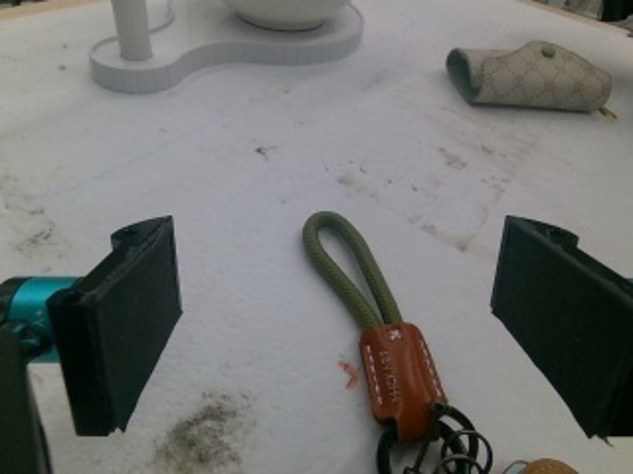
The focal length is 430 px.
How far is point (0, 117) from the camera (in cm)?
23.6
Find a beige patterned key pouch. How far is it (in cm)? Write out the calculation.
Position in the image: (539, 76)
Endpoints: (447, 68), (610, 80)
Apparent size = sqrt((610 - 447)^2 + (80 - 68)^2) = 163 px
Physical size ≈ 11.9 cm
Depth = focal length * physical size / apparent size = 430 * 11.9 / 163 = 31.4 cm
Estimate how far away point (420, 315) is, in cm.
17.5
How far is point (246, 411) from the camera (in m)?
0.138
